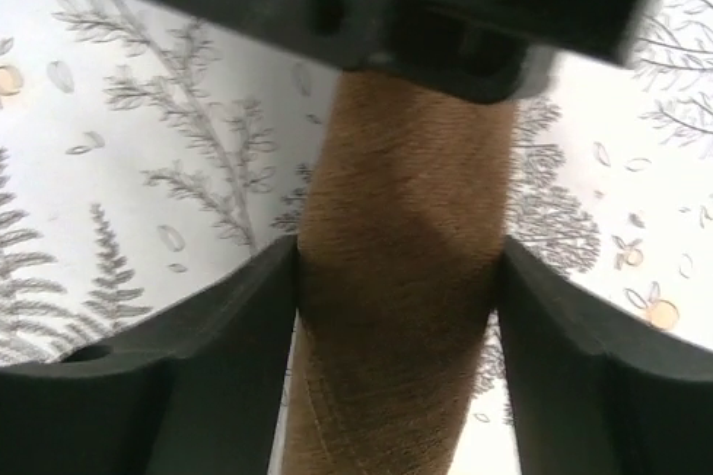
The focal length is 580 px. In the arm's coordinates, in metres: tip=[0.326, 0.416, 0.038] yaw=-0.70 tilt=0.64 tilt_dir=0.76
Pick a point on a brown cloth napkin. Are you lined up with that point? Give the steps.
Brown cloth napkin: pixel (403, 228)
Going straight down, the gripper lands at: (396, 249)
Gap right in the image: about 0.000 m
Gap up in the image: about 0.012 m
Image right, in the arm's axes = (cos(yaw), sin(yaw)) = (cos(-0.70), sin(-0.70)) = (0.765, -0.644)
Image up, in the arm's axes = (-sin(yaw), cos(yaw)) = (0.644, 0.765)
Move = gap right * image right + gap up * image up = 0.000 * (0.765, -0.644) + 0.012 * (0.644, 0.765) = (0.008, 0.009) m
Goal = tip + move = (0.326, 0.416) + (0.008, 0.009) = (0.334, 0.425) m
Distance to move = sqrt(0.008^2 + 0.009^2) = 0.012 m
Lined up (within 0.02 m)? 0.012 < 0.02, so yes
